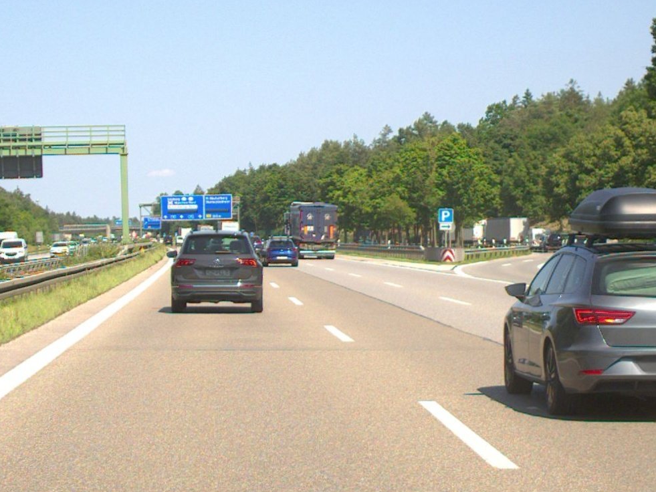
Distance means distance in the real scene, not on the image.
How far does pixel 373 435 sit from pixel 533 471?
275 centimetres

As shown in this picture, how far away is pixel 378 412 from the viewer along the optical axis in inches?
748

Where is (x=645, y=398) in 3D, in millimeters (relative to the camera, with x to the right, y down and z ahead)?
(2355, 1119, 17078)

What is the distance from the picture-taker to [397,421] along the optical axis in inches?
716

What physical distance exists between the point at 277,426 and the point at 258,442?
1.30 metres

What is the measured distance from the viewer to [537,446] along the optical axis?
16.3 meters

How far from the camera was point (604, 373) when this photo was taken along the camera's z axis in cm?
1718

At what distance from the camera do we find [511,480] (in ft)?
45.6

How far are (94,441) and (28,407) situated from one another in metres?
3.08

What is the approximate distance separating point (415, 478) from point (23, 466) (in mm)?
2533

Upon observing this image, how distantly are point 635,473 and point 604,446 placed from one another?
79.5 inches

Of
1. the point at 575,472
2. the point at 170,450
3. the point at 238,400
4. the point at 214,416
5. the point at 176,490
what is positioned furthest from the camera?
the point at 238,400

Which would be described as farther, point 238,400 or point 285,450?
point 238,400

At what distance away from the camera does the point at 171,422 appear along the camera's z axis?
59.0ft

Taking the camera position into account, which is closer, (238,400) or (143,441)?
(143,441)

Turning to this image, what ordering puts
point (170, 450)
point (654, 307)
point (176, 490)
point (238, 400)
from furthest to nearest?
point (238, 400) → point (654, 307) → point (170, 450) → point (176, 490)

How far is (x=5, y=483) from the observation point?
13516 millimetres

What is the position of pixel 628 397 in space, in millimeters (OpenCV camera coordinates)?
(2240, 1123, 17142)

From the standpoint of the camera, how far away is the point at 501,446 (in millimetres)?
16100

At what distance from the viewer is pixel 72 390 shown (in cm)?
2133

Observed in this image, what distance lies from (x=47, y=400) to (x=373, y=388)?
3.30 meters

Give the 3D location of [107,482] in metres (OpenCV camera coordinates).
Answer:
(-1.31, 1.40, 13.62)

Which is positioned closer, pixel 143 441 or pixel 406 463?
pixel 406 463
